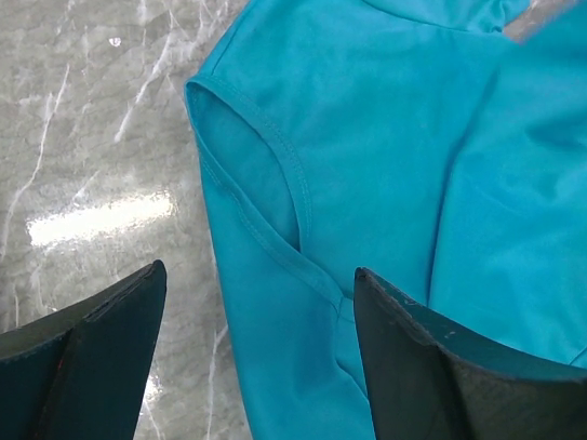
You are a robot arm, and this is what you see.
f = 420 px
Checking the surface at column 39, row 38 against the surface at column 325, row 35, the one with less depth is the surface at column 39, row 38.
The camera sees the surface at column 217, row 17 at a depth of 294 mm.
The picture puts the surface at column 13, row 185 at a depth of 257 mm.
